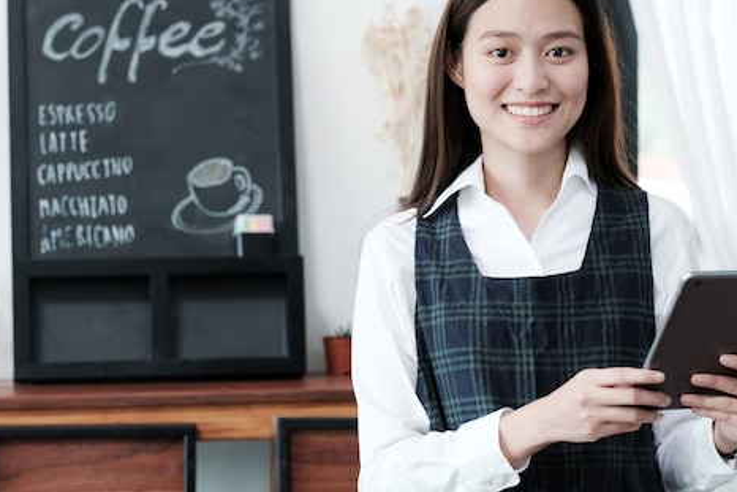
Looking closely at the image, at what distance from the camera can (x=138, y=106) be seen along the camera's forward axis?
3.62m

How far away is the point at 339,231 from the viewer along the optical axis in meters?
3.69

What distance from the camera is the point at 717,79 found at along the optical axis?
3495 mm

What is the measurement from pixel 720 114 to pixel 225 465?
1433 millimetres

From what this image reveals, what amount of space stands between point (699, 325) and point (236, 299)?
2.27 m

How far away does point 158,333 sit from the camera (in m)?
3.51

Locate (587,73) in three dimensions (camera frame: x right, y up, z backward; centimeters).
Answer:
(23, 18, -161)

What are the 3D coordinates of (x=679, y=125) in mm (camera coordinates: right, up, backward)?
(717, 277, -3523)

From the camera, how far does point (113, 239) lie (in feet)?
11.7

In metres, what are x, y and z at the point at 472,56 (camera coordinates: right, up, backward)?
(0.11, 0.20, -1.64)

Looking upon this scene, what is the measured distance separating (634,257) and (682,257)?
0.06m

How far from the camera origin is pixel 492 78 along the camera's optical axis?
1.59 meters

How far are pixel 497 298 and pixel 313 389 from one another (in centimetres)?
165

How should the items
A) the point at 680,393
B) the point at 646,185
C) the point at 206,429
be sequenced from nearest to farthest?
the point at 680,393
the point at 206,429
the point at 646,185

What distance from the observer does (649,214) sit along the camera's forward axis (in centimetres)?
165

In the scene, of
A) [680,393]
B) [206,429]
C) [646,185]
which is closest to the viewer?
[680,393]

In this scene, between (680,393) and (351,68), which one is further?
(351,68)

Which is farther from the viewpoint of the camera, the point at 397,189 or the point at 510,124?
the point at 397,189

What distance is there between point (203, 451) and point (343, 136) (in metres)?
0.83

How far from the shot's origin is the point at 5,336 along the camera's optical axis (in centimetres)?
363

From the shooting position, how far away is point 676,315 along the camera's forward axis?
1.39m

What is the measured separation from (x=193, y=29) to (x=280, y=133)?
328mm

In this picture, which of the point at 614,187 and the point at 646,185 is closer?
the point at 614,187
